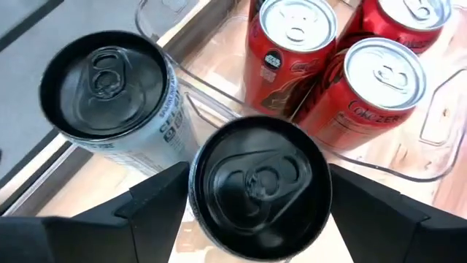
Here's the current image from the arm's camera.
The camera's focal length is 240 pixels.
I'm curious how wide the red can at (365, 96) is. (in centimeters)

around 6.0 cm

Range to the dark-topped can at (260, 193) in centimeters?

around 9.6 cm

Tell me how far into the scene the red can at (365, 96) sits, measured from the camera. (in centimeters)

around 14.6 cm

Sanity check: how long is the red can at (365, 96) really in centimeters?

around 8.9 cm

